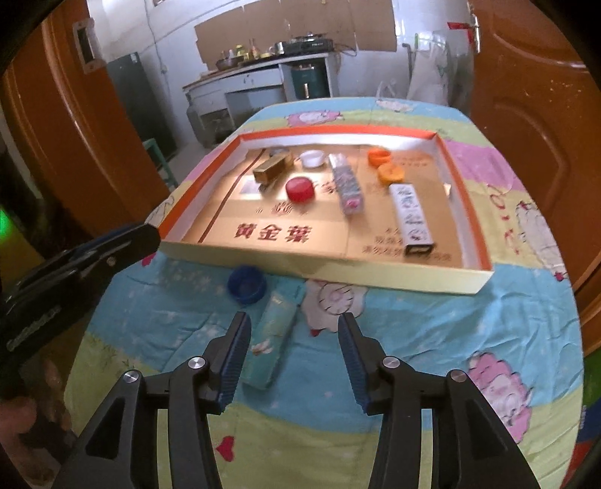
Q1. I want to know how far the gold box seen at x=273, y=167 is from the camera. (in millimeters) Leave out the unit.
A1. 255

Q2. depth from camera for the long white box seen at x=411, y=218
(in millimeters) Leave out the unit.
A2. 179

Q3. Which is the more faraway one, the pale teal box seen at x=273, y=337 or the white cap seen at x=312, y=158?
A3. white cap

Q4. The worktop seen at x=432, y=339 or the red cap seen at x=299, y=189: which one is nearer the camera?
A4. worktop

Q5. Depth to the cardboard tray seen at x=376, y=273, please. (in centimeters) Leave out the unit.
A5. 14.9

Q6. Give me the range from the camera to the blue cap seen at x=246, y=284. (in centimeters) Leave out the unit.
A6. 18.1

